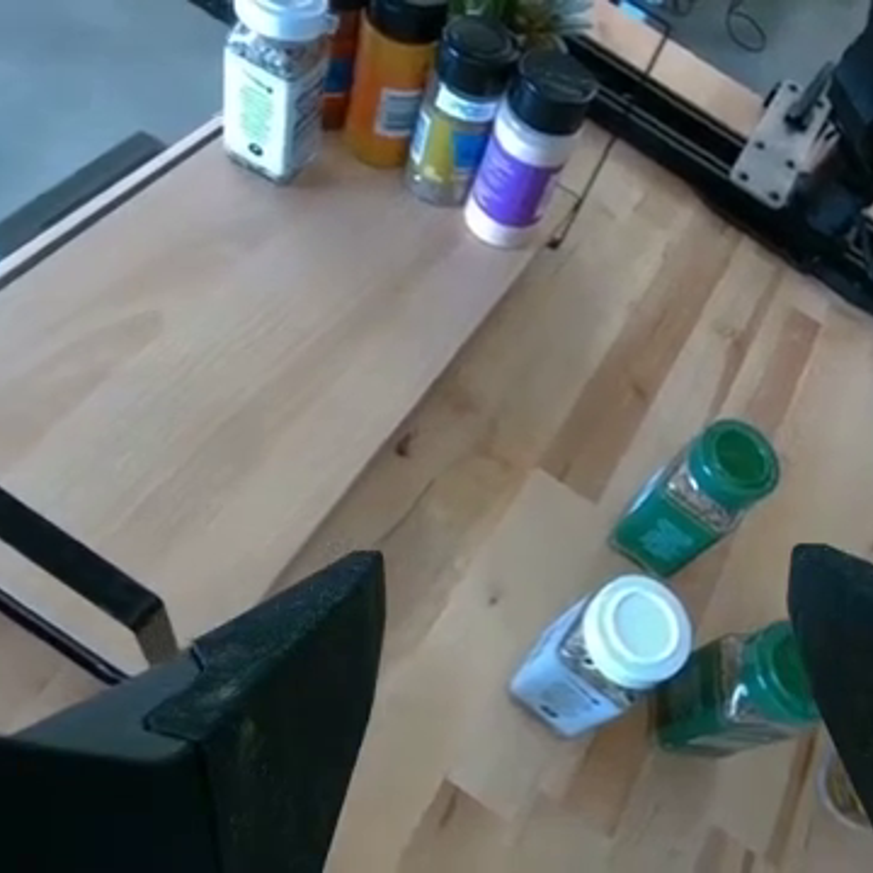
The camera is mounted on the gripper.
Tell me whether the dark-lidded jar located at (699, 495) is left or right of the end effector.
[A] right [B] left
A
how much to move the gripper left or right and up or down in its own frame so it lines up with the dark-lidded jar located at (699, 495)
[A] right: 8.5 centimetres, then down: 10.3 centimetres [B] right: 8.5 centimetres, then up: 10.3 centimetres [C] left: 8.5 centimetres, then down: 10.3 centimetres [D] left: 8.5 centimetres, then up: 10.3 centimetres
A
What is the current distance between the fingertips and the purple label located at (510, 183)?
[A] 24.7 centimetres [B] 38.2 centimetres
B
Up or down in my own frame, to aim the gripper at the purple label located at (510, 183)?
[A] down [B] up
B
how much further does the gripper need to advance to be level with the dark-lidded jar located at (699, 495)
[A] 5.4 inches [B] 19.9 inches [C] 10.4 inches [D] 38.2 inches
C
